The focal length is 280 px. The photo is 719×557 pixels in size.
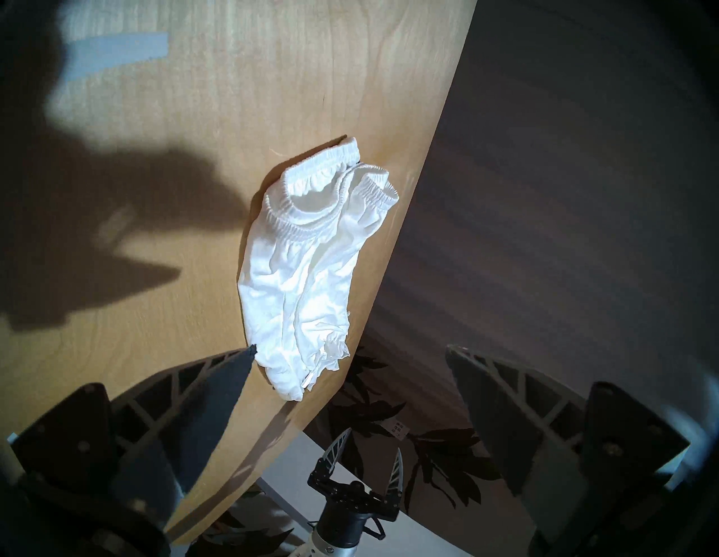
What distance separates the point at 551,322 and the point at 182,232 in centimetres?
107.7

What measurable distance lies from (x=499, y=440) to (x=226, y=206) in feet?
0.556

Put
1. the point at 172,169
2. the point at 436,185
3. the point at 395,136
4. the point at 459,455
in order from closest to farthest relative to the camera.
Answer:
the point at 172,169 → the point at 395,136 → the point at 436,185 → the point at 459,455

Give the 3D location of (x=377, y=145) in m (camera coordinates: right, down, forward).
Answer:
(0.021, -0.126, 0.254)

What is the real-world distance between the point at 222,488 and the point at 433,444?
42.36 inches

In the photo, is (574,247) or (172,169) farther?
(574,247)

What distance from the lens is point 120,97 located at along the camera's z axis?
81 mm

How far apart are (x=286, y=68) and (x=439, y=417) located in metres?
1.636

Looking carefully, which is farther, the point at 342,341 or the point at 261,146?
the point at 342,341

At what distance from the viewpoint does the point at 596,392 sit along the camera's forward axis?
5.4 centimetres

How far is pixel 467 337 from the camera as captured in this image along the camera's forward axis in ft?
3.604

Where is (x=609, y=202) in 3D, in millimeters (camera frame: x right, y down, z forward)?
(688, -204, 628)

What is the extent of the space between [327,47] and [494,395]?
0.639ft

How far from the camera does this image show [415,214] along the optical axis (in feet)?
3.281

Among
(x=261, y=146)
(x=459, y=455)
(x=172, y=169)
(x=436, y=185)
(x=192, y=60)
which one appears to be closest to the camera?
(x=192, y=60)

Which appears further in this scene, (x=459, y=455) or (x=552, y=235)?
(x=459, y=455)

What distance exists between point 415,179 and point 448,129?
21.88 inches

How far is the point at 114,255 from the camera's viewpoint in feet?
0.370

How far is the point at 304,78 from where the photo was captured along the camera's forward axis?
148mm

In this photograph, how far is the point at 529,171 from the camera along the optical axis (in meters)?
0.722

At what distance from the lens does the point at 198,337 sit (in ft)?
0.628

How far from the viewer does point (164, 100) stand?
0.315ft

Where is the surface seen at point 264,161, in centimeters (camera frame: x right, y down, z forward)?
(-5.5, -7.0, 15.9)
